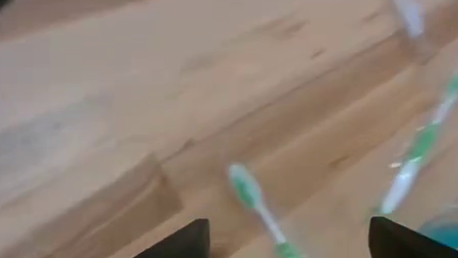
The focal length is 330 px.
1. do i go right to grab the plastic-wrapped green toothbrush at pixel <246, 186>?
no
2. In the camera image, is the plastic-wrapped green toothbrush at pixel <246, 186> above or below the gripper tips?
above
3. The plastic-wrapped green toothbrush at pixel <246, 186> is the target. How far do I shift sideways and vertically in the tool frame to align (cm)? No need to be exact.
2 cm left, then 3 cm down
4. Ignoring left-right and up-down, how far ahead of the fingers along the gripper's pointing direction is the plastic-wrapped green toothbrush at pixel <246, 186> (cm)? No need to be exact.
~12 cm
